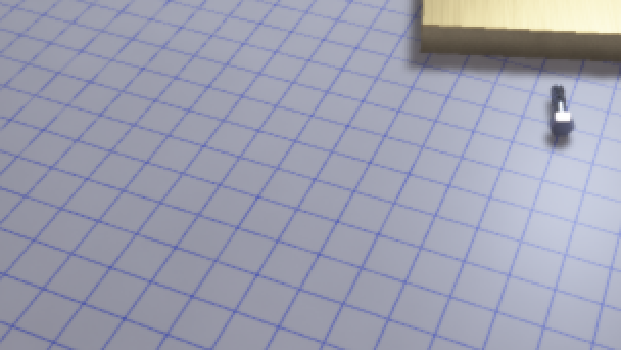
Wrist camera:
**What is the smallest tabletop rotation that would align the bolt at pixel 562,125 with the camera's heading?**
10°

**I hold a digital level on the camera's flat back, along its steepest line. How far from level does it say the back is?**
44°

